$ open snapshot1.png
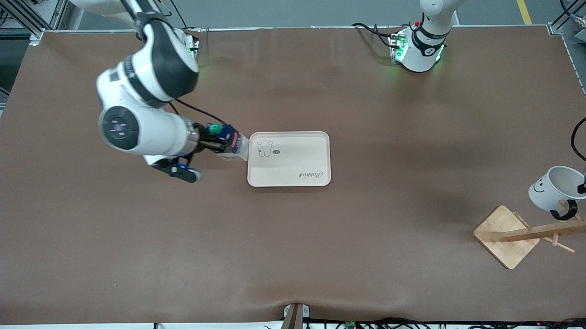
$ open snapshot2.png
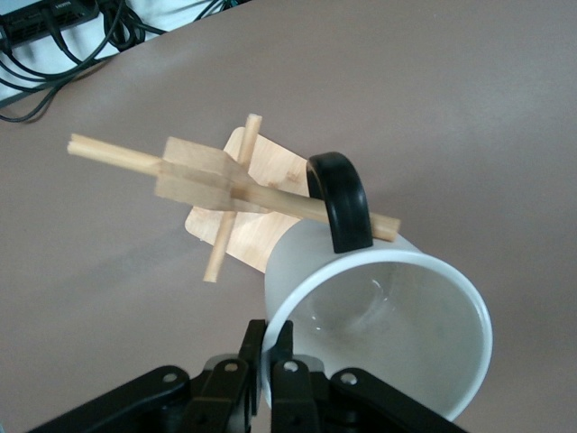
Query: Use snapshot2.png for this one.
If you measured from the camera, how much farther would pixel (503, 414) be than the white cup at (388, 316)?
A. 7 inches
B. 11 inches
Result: B.
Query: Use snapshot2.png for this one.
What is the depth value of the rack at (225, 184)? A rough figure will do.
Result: 6 inches.
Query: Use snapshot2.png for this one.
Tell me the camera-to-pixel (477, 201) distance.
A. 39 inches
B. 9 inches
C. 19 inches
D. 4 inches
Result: C.
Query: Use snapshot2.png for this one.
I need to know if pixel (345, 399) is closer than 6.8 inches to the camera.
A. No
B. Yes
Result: B.
